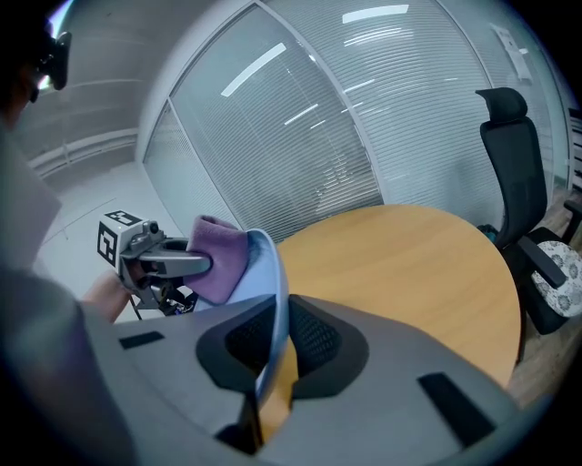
Input: I need to know if the surface at (x=178, y=206) is closer than 3200 mm to the camera. Return a boolean.
Output: true
Input: How far into the scene is the surface at (x=322, y=116), counting from the camera (millimetres)? Number only.
Output: 610
Input: I'm checking: the surface at (x=307, y=254) further than 1000 mm from the camera? Return a boolean.
Output: false
Input: Depth check: which is nearer the camera, the surface at (x=213, y=206) or the surface at (x=346, y=268)?
Output: surface at (x=346, y=268)
Input: Depth reading at the surface at (x=205, y=145) (millimetres)? Number only.
Output: 894
Input: Estimate the distance from the camera to the surface at (x=346, y=187). Give it in millimetres. Number only.
Output: 768
